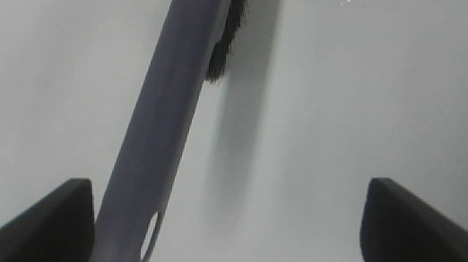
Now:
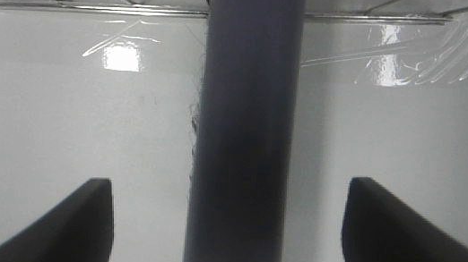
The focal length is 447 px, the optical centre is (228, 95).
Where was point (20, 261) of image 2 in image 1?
on the gripper
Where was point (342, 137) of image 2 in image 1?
[286, 31]
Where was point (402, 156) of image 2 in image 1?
[324, 47]
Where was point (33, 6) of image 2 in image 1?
out of view
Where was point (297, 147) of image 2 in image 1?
[256, 34]
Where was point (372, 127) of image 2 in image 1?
[306, 26]
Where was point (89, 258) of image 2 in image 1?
on the gripper
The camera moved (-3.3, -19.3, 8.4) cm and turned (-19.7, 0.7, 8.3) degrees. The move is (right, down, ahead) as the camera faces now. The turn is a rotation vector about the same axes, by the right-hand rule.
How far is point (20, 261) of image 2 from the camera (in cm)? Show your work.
In image 1: it moves with the camera, so can't triangulate
Depth ~ 7.8 cm
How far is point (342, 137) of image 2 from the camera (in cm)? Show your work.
In image 1: (286, 31)
Lens distortion: small
Corrected for the turn = (286, 31) rotated by (19.7, -0.7, -8.3) degrees = (264, -149)
Parallax in y = -149 - 137 = -286 px
Pixels from centre = -149 - 95 = -244 px
Depth = (focal length * move down - pixels from centre * move ahead) / parallax = (447 * (-19.3) - (-244) * 8.4) / (-286) = (-8627.1 - (-2049.6)) / (-286) = -6577.5 / (-286) = 23.0 cm
